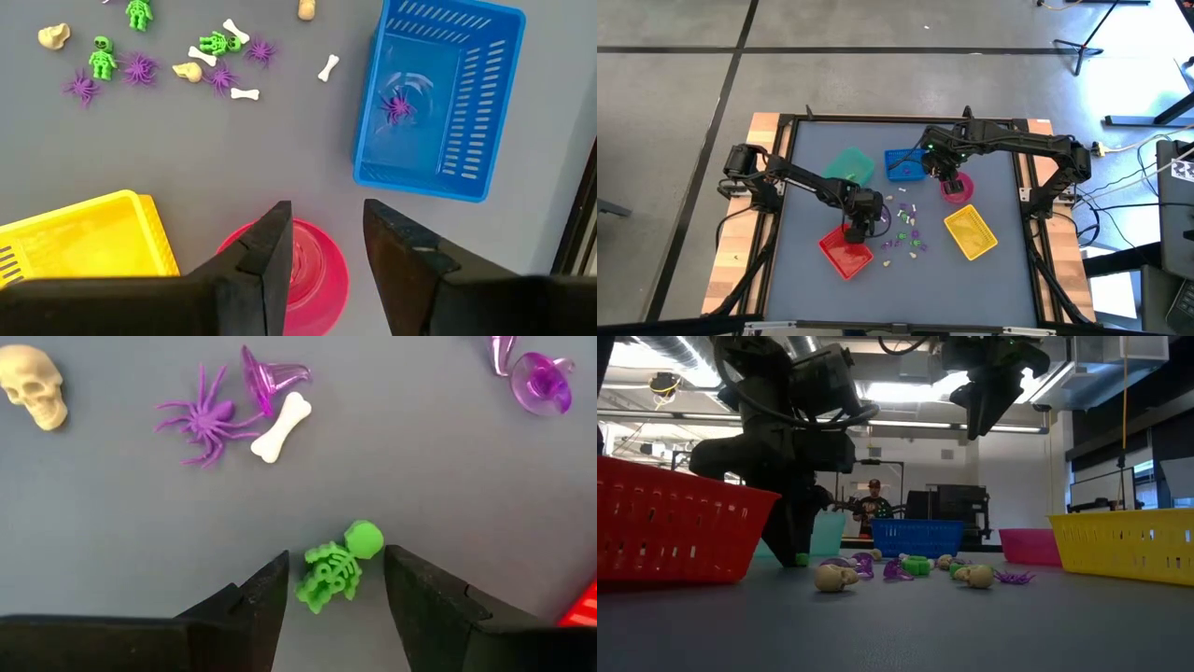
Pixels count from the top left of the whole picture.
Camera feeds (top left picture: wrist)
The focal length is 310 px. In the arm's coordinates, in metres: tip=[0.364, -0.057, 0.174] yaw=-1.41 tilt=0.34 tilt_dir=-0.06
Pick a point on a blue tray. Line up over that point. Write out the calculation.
Blue tray: pixel (485, 103)
Going straight down, the gripper lands at: (294, 181)
Error right in the picture ~ 0.158 m
Error up in the picture ~ 0.069 m
Picture right, in the arm's axes = (cos(yaw), sin(yaw)) = (cos(-1.41), sin(-1.41)) = (0.160, -0.987)
Picture up, in the arm's axes = (-sin(yaw), cos(yaw)) = (0.987, 0.160)
Move = error right * picture right + error up * picture up = 0.158 * (0.160, -0.987) + 0.069 * (0.987, 0.160) = (0.093, -0.145) m
Goal = tip + move = (0.364, -0.057) + (0.093, -0.145) = (0.457, -0.202) m
Length of the move = sqrt(0.093**2 + (-0.145)**2) = 0.172 m
Lined up already (within 0.02 m)? 0.172 >= 0.02, so no
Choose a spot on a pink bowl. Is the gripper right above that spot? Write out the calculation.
Pink bowl: pixel (321, 289)
Going straight down, the gripper lands at: (294, 181)
Error right in the picture ~ 0.026 m
Error up in the picture ~ -0.103 m
Picture right, in the arm's axes = (cos(yaw), sin(yaw)) = (cos(-1.41), sin(-1.41)) = (0.160, -0.987)
Picture up, in the arm's axes = (-sin(yaw), cos(yaw)) = (0.987, 0.160)
Move = error right * picture right + error up * picture up = 0.026 * (0.160, -0.987) + (-0.103) * (0.987, 0.160) = (-0.098, -0.042) m
Goal = tip + move = (0.364, -0.057) + (-0.098, -0.042) = (0.266, -0.099) m
Length of the move = sqrt((-0.098)**2 + (-0.042)**2) = 0.107 m
Lined up (within 0.02 m)? 0.107 >= 0.02, so no
